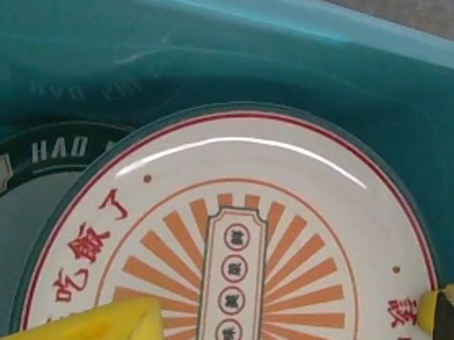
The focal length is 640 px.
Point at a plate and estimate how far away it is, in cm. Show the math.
Location: (276, 244)
Opposite edges: (23, 289), (422, 294)
Size in pixels = √((422 - 23)² + (294 - 289)²) = 399 px
Actual size ≈ 16.3 cm
Distance from the camera = focal length · actual size / size in pixels = 640 · 16.3 / 399 = 26.1 cm
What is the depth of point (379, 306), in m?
0.278
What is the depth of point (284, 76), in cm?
28.9
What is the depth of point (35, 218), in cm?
31.6
